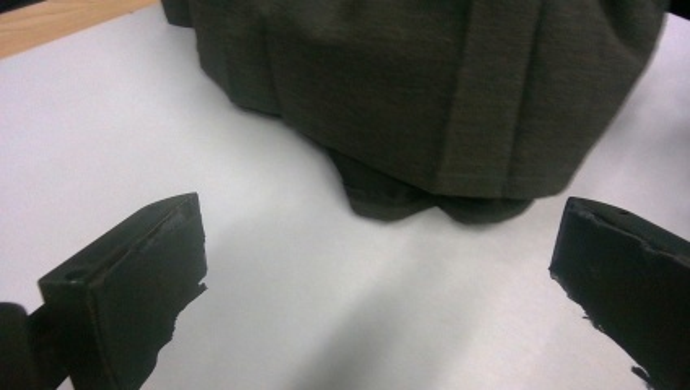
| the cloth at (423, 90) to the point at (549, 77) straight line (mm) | 59 |
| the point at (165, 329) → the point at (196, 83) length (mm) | 212 |
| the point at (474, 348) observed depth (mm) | 162 |
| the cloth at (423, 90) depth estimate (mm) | 157 |
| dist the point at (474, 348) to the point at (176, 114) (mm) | 217 |
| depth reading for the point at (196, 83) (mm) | 243 |
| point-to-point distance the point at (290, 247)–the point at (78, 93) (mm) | 179 |
